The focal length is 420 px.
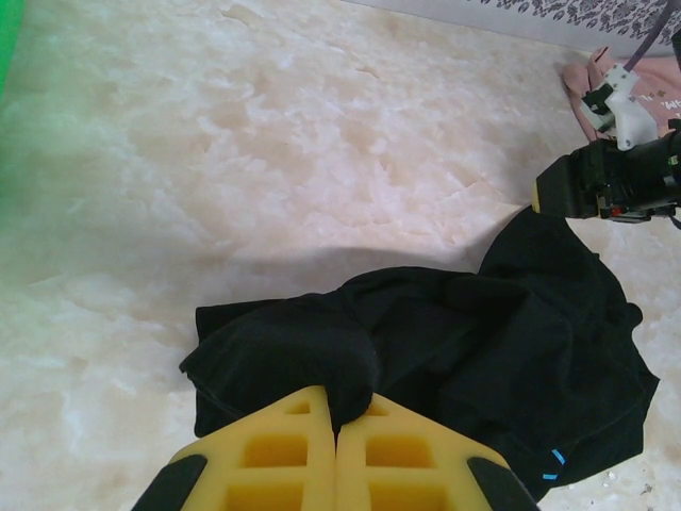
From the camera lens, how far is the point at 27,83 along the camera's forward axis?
0.358 meters

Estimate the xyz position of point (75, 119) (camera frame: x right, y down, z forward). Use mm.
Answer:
(-223, -120, 358)

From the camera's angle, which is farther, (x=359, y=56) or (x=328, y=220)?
(x=359, y=56)

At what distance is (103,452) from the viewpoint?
27.3 cm

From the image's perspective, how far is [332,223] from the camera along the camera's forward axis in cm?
39.0

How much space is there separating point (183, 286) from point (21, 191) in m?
0.146

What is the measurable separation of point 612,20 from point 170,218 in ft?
2.156

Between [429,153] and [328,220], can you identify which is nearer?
[328,220]

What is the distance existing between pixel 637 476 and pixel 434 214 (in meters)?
0.303

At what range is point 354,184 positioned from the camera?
414 mm

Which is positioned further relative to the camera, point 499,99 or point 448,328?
point 499,99

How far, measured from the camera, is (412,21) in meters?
0.540

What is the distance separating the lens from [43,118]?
350 millimetres

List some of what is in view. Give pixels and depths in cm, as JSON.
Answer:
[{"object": "black t-shirt", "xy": [426, 341], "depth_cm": 32.3}]

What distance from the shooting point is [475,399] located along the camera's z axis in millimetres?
308

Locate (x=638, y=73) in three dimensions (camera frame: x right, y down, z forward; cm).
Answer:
(43.4, -26.3, 58.7)

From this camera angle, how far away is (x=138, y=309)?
314 millimetres

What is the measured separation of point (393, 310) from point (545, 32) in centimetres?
51.3
